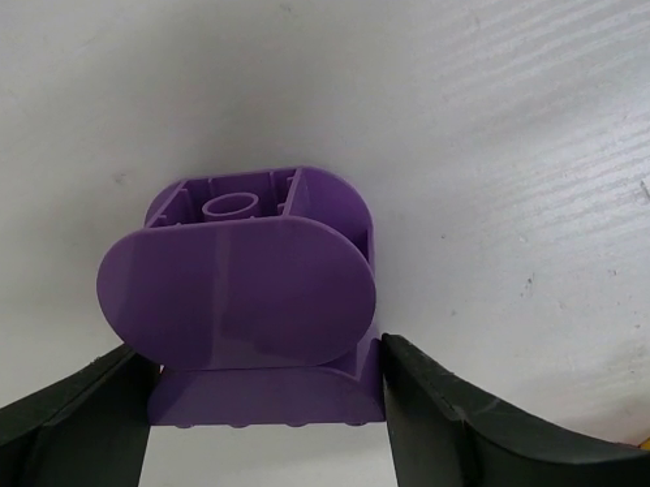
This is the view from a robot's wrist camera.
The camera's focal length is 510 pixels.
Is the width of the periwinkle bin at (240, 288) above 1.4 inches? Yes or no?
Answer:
Yes.
